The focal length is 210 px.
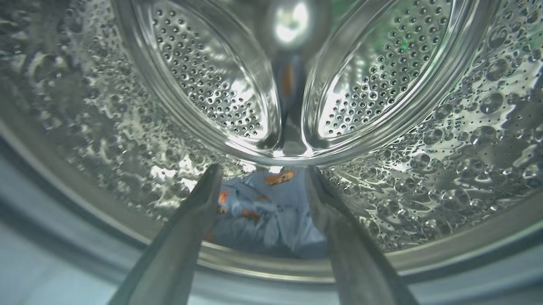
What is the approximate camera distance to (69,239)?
11.9 cm

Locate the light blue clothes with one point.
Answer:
(272,212)

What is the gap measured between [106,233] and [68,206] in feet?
0.094

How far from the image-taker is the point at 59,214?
12.1 centimetres

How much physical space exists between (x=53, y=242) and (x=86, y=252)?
1.8 cm

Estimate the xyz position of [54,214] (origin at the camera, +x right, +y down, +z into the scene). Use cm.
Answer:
(-13.0, 3.9, 11.9)

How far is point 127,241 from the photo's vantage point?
0.136 meters

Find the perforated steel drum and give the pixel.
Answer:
(211, 76)

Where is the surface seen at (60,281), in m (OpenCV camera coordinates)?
(-0.114, 0.071, 0.105)

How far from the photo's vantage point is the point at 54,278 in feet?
0.341

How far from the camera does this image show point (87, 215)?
13.2 cm

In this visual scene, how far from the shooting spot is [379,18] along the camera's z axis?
0.266m

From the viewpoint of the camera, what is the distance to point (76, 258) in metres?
0.117

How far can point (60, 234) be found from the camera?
11.7cm
